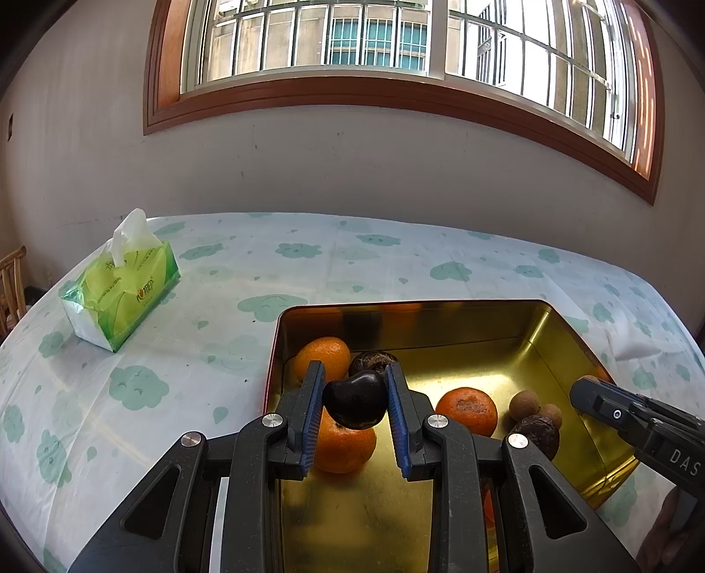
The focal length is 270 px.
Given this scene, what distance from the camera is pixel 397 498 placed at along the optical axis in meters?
0.123

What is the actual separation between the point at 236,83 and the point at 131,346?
649 mm

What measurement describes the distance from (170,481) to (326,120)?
1.997 ft

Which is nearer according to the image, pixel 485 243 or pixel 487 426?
pixel 487 426

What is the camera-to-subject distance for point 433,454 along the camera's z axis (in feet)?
0.224

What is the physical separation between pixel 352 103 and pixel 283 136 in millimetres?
167

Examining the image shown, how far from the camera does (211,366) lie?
0.631 feet

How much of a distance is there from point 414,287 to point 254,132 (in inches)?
19.92

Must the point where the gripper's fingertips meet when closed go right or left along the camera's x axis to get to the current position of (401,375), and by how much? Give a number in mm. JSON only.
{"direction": "right", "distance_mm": 20}

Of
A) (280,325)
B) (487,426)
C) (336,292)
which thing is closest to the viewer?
(487,426)

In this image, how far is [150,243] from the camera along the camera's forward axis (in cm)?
23.2

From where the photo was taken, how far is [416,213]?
578 millimetres

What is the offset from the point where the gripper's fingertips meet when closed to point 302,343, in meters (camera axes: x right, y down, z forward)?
(-0.037, -0.002, 0.062)

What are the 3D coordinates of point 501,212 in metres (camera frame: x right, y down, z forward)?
(0.347, -0.203, 0.547)

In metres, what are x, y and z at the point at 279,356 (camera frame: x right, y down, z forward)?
(-0.048, 0.037, 0.166)

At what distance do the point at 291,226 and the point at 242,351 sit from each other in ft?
0.899

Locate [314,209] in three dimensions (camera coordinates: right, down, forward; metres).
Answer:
(-0.091, -0.205, 0.597)

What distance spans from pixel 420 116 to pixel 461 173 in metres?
0.154

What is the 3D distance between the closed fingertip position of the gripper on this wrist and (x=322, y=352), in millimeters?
46

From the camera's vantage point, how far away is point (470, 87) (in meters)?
0.463

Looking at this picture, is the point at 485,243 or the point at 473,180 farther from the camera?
the point at 473,180

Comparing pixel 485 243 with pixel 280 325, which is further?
pixel 485 243

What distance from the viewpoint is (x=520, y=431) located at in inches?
5.34

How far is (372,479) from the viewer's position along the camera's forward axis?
133 millimetres

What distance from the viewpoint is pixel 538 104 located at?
0.453 metres

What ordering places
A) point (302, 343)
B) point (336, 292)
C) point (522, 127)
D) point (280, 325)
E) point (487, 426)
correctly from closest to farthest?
point (487, 426) → point (280, 325) → point (302, 343) → point (336, 292) → point (522, 127)

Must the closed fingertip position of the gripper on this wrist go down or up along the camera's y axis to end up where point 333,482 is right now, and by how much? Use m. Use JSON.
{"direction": "down", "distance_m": 0.072}
